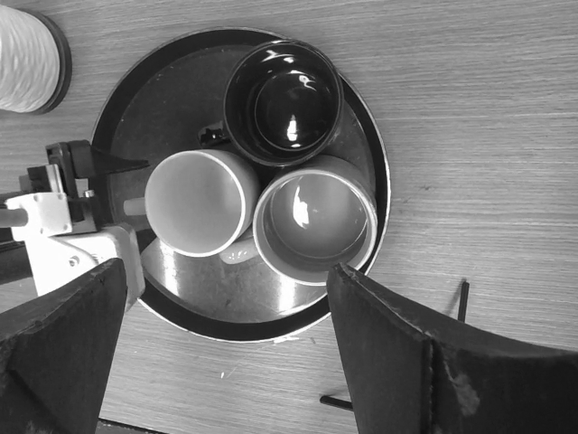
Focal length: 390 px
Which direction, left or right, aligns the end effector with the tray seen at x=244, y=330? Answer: Right.
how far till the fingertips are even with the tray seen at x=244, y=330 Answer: Around 3.7 in.
